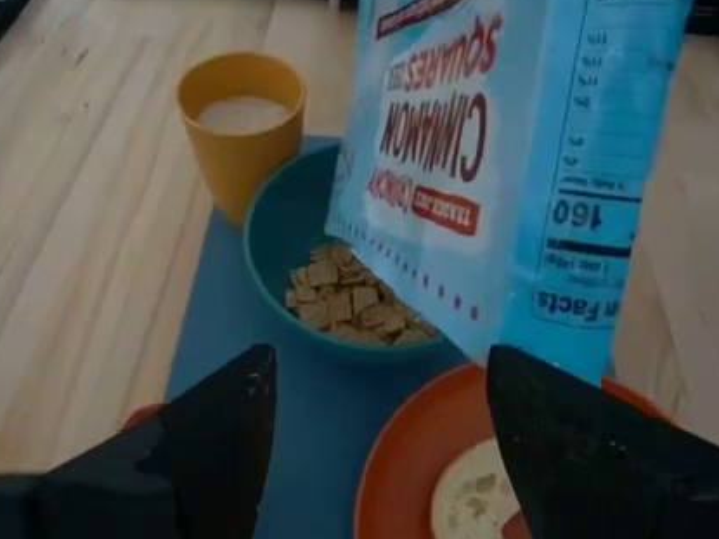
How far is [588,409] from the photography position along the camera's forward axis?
7.7 cm

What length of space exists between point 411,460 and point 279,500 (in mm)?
75

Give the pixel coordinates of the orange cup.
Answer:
(241,129)

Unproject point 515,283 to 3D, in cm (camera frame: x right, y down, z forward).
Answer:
(3.2, 0.3, 11.8)

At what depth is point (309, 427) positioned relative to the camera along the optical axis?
0.329 m

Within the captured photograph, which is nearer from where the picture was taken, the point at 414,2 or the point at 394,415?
the point at 414,2

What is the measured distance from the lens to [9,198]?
415 millimetres

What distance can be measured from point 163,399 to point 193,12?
418mm

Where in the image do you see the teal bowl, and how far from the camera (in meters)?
(278, 245), 0.356 meters

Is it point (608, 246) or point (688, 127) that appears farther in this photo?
point (688, 127)

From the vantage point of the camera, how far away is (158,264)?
1.279 feet

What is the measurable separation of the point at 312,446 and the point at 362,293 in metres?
0.097

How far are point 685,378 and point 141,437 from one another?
0.389m

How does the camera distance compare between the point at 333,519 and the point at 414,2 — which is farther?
the point at 333,519

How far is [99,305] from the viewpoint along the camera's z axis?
0.367m

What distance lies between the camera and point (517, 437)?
0.093m

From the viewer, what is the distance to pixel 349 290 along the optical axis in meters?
0.360

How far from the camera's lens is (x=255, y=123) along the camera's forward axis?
0.363 m

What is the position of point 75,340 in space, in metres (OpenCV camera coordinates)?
(-0.182, 0.046, 0.352)
